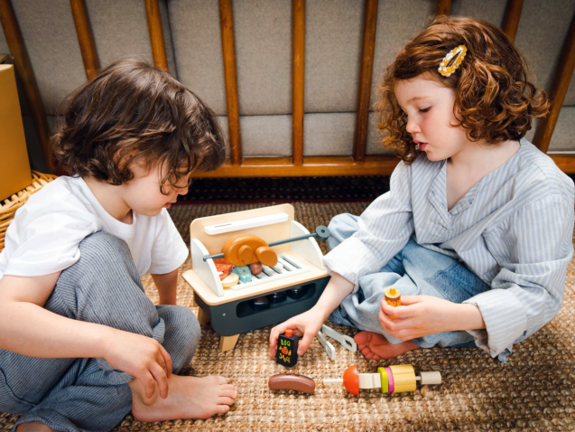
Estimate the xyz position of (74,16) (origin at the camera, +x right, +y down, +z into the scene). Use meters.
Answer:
(-0.53, -0.49, 1.02)

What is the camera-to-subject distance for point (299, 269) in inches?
33.8

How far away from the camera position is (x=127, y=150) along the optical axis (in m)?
0.58

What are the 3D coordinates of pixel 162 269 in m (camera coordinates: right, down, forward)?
(-0.25, 0.11, 0.81)

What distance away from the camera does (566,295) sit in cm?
96

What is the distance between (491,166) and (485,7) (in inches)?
22.9

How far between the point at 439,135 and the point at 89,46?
0.89 metres

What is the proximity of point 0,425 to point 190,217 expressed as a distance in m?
0.75

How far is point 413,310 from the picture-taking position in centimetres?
65

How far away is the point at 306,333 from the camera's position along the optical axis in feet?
2.53

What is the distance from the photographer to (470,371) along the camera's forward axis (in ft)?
2.49

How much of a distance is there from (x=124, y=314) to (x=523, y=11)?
1.18 meters

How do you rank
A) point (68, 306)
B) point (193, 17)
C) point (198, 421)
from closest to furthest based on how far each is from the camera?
1. point (68, 306)
2. point (198, 421)
3. point (193, 17)

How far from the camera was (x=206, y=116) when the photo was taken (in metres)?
0.65

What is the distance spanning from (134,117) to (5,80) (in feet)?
1.86

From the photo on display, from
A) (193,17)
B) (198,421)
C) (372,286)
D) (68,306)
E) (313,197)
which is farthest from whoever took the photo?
(313,197)

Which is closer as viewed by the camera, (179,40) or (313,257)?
(313,257)

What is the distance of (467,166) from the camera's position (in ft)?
2.51

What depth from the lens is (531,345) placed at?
0.82 m

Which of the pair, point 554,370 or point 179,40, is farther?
point 179,40

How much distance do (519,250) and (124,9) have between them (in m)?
1.05

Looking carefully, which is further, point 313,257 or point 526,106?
point 313,257

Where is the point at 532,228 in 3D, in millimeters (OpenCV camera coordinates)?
(386, 19, 670)
